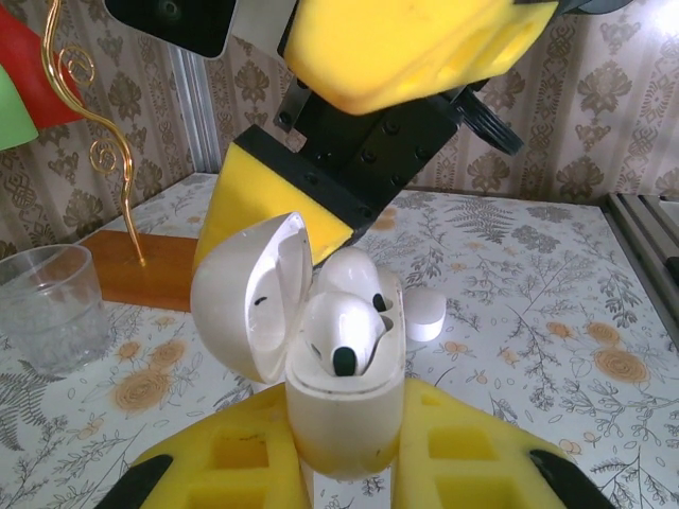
**Question:** how wide would u say the earbud at (343, 326) is
Report lengths in mm. A rough figure will do.
**Answer:** 13 millimeters

**Question:** How far away does the white charging case sit from the point where this was shot in mm? A rough figure will do.
**Answer:** 65 millimeters

**Question:** How far is the small white puck at (422, 302) to the white charging case at (253, 288) in mm? A rough figure will do.
**Answer:** 337 millimeters

